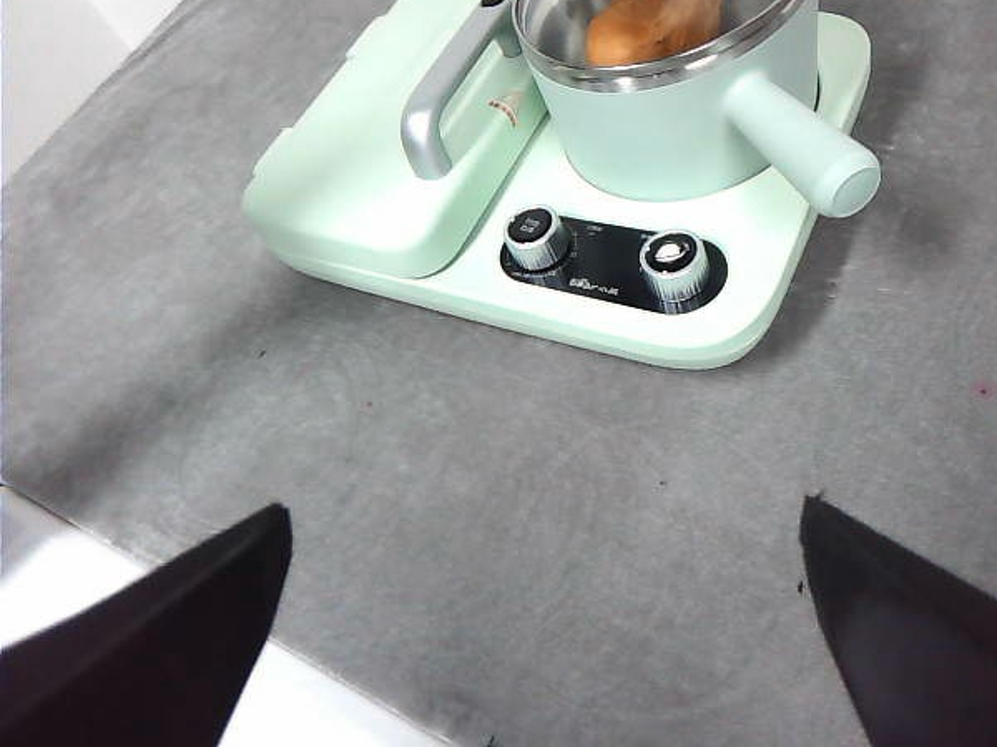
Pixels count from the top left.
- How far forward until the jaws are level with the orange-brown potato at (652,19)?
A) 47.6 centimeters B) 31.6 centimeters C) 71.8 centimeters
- B)
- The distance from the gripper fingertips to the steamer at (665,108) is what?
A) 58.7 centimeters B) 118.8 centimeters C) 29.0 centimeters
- C)
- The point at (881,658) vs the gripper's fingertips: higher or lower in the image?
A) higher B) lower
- B)
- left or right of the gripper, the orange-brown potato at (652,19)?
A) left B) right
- B)
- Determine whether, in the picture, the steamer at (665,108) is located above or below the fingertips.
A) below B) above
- B)
